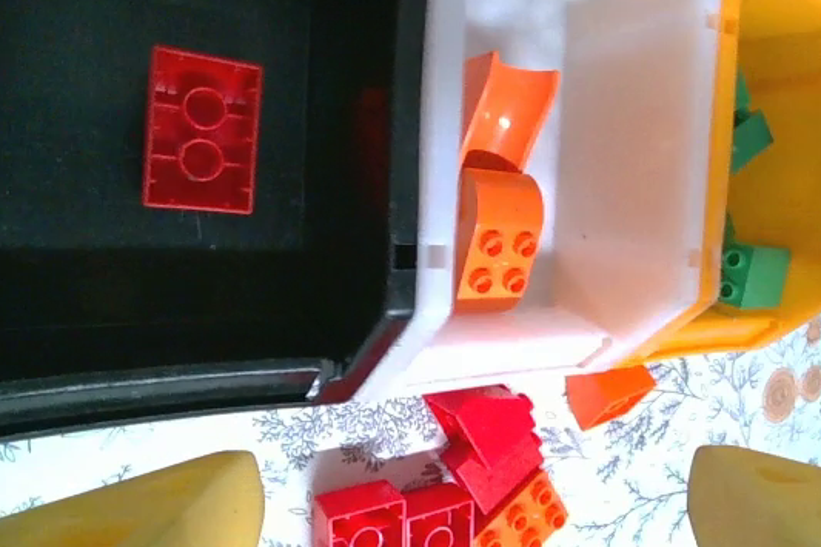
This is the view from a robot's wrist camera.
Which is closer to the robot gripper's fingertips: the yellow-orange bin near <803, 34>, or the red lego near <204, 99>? The red lego.
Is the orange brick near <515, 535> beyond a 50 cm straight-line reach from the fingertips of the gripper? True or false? False.
